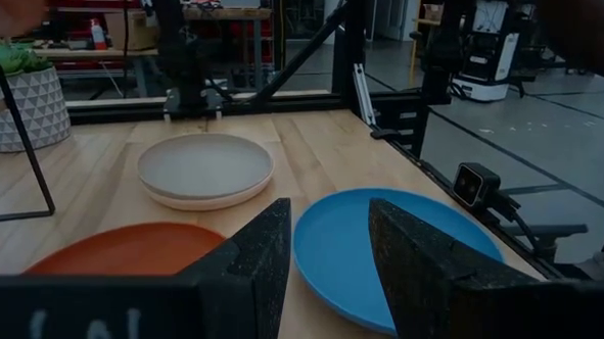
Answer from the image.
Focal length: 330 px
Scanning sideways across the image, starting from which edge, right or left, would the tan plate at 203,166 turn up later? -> right
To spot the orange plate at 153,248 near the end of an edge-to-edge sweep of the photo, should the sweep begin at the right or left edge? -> right
